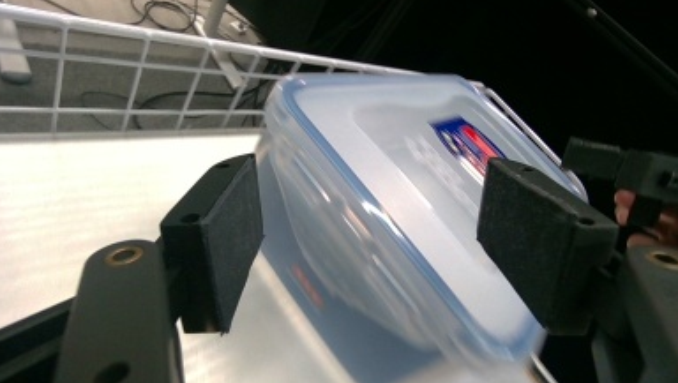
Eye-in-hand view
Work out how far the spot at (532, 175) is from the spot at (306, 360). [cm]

approximately 31.3 centimeters

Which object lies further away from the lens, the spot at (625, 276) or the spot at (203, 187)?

the spot at (203, 187)

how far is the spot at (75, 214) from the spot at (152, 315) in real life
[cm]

approximately 31.9 centimeters

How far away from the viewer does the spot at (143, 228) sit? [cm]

approximately 33.9 centimeters

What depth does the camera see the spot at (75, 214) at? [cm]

approximately 31.5 centimeters

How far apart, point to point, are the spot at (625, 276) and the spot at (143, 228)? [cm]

approximately 35.2 centimeters

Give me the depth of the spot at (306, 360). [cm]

approximately 35.3 centimeters

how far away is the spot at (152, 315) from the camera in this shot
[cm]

approximately 5.8 centimeters

